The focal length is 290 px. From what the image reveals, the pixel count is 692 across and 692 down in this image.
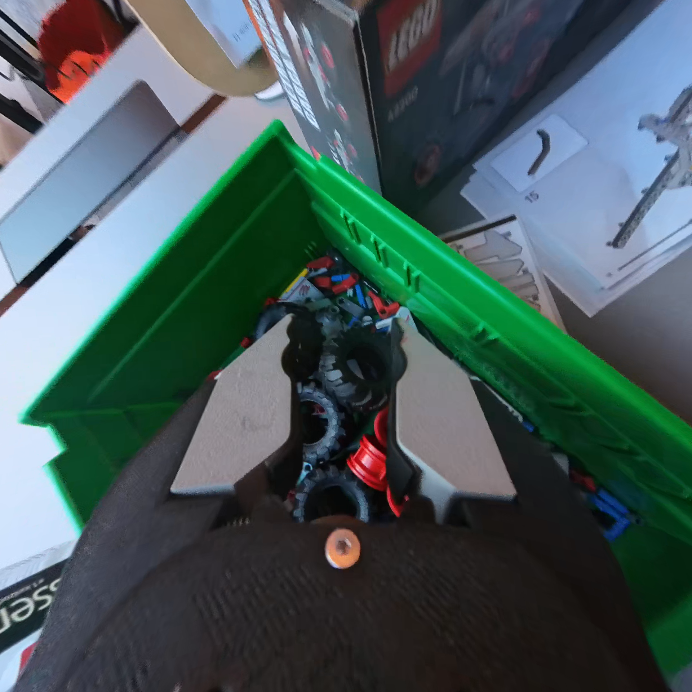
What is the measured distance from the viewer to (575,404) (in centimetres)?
12.5

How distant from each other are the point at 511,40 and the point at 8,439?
1.716 feet

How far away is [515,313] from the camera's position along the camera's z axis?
0.108 meters

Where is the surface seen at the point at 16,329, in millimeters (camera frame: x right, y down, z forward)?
(-360, -18, 318)

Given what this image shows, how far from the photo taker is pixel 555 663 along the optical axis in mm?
39

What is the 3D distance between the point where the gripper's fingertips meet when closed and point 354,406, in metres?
0.054

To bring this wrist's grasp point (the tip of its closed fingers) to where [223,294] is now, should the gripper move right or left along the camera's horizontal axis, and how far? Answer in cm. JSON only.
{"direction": "left", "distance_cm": 8.2}

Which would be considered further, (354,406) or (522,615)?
(354,406)

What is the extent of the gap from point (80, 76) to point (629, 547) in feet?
6.251

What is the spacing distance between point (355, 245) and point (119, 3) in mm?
2285

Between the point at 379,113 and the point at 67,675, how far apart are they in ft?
0.591

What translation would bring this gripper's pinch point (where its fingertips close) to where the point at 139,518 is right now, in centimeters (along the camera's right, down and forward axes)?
(-4.1, 4.9, -9.5)

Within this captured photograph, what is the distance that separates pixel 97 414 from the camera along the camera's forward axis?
0.615 feet

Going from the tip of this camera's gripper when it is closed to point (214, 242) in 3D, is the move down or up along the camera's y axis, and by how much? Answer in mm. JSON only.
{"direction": "up", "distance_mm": 44}

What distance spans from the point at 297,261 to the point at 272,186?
0.063 m

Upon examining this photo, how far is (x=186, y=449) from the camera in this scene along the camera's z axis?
0.232 feet

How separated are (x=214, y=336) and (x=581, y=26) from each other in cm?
31.8

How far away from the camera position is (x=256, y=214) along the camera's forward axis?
169mm

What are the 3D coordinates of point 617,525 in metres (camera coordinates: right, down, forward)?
(0.155, 0.102, 0.165)

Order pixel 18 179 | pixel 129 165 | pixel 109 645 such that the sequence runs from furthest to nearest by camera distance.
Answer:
1. pixel 18 179
2. pixel 129 165
3. pixel 109 645

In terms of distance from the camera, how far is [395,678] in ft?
0.123

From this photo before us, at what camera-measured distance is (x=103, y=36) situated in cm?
114.8

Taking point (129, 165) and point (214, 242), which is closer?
point (214, 242)

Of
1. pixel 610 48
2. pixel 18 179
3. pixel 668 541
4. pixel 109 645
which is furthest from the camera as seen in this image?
pixel 18 179

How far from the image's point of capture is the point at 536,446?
72 mm

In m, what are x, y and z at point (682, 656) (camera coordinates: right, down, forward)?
(0.139, 0.128, 0.120)

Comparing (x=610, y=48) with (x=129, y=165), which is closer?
(x=610, y=48)
